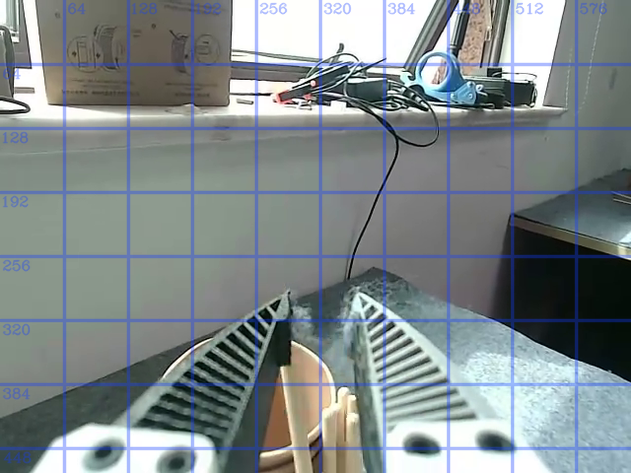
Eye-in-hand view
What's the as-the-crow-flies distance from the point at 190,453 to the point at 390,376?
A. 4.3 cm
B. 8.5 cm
A. 4.3 cm
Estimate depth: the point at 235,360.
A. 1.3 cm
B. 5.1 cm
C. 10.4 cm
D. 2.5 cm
C. 10.4 cm
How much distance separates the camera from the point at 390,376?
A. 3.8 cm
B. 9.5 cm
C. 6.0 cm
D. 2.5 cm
B. 9.5 cm
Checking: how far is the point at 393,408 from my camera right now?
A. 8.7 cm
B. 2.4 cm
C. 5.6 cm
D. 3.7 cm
A. 8.7 cm
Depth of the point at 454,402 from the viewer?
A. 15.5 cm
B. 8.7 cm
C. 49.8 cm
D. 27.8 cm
B. 8.7 cm
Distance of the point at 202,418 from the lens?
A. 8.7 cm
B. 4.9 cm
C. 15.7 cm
A. 8.7 cm
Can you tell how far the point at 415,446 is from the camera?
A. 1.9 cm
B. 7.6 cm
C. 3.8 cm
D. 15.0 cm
B. 7.6 cm
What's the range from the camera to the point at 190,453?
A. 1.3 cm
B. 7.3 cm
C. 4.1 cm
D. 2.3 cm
B. 7.3 cm
